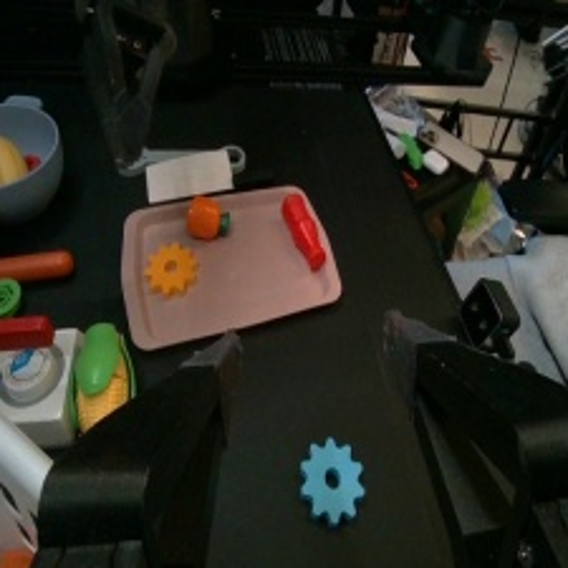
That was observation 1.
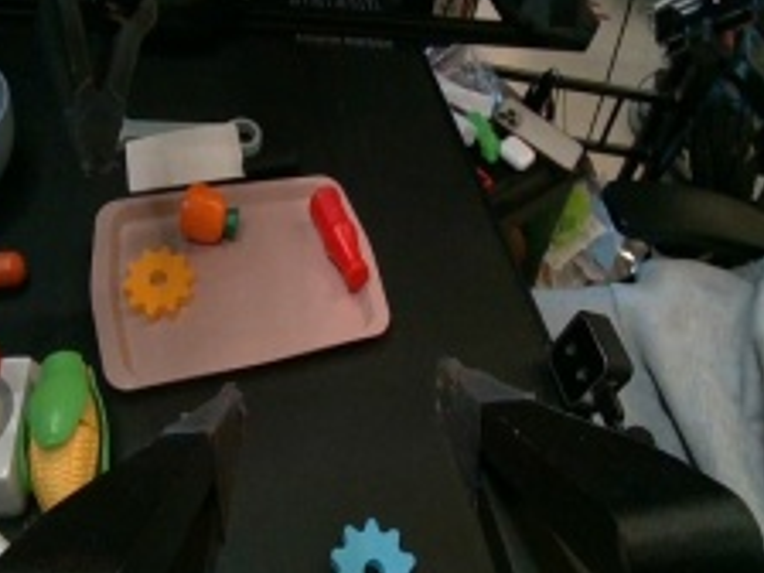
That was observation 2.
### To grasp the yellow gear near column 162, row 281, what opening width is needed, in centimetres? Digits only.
5.3

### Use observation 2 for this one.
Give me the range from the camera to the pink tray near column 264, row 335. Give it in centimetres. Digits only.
42.1

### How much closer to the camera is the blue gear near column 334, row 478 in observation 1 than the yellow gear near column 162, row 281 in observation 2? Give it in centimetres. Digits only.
10.0

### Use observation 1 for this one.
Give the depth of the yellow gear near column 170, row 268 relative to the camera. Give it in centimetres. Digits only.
43.7

